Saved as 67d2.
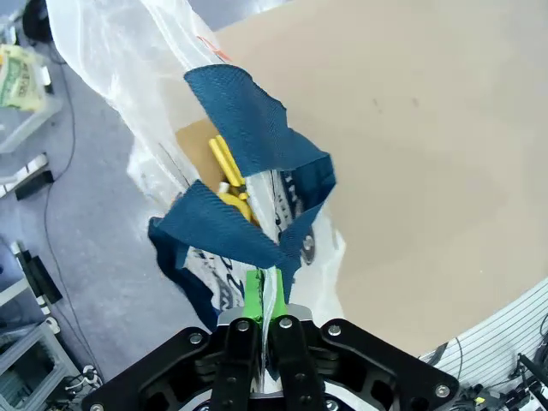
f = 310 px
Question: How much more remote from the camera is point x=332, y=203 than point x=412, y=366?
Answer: 32.6cm

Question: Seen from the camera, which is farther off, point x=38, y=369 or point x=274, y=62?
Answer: point x=38, y=369

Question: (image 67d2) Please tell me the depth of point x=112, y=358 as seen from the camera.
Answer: 148.4cm

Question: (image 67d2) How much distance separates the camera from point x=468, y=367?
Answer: 67.0cm

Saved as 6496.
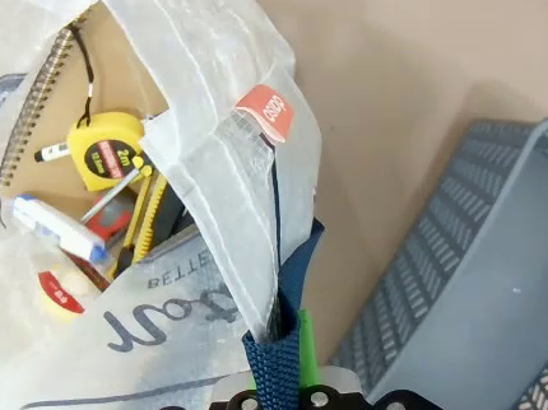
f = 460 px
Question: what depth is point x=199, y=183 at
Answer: 9.8cm

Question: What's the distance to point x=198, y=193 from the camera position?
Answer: 9.7cm

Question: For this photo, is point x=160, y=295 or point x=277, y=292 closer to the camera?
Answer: point x=277, y=292

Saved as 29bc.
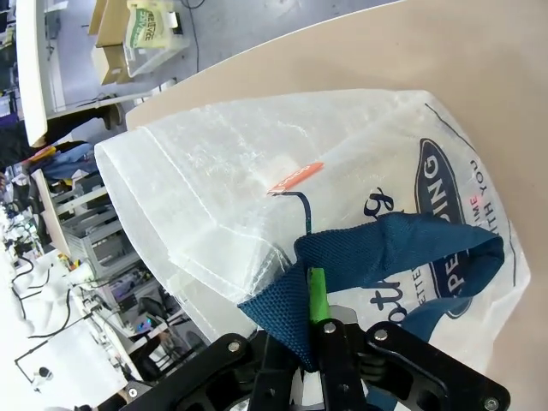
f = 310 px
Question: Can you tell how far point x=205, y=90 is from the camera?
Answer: 48.0cm

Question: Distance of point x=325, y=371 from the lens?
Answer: 7.9cm

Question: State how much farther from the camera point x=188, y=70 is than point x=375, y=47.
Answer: 129.6cm

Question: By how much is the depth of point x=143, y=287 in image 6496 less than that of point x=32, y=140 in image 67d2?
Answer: 98.8cm

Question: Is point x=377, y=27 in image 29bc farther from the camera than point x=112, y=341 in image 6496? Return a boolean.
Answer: true

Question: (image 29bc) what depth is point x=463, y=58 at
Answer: 24.5cm

